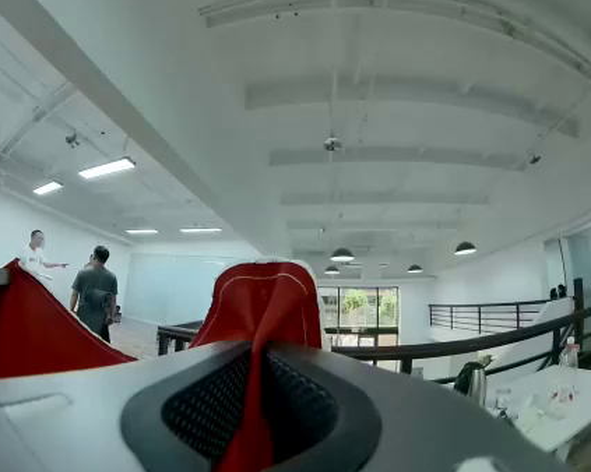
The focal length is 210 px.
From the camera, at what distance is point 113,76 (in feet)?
2.09

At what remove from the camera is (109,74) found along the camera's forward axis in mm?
609

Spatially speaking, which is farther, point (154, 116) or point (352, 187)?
point (352, 187)

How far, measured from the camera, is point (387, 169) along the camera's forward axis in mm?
3969

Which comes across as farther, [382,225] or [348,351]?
[382,225]

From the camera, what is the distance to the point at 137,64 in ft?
2.51

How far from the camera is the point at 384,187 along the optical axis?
180.99 inches

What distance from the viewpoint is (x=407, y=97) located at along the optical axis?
2.30 metres

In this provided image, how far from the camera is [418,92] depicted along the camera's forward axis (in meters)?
2.25

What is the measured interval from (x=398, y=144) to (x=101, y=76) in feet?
12.70

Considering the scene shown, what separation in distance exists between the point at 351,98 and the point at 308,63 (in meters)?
0.71

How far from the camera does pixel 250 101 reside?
2.39 meters

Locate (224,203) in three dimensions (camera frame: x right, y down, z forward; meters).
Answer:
(-0.731, -0.345, 2.083)

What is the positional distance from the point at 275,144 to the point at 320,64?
5.101ft

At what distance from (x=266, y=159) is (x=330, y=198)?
1922mm

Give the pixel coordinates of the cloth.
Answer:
(253, 373)

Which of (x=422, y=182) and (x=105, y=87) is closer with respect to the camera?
(x=105, y=87)

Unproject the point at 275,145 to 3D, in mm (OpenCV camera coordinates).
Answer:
(-302, -1534, 3421)
